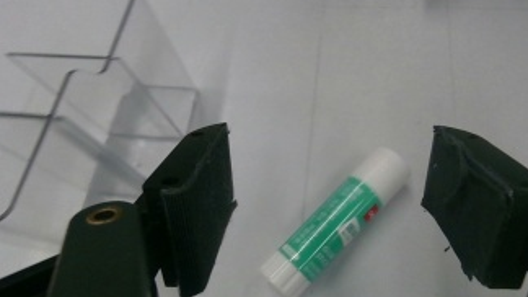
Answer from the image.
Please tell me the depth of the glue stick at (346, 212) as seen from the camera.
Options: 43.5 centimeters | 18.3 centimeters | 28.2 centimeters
18.3 centimeters
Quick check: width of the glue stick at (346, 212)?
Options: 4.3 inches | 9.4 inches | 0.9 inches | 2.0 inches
0.9 inches
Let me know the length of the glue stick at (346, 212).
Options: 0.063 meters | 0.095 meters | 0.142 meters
0.095 meters
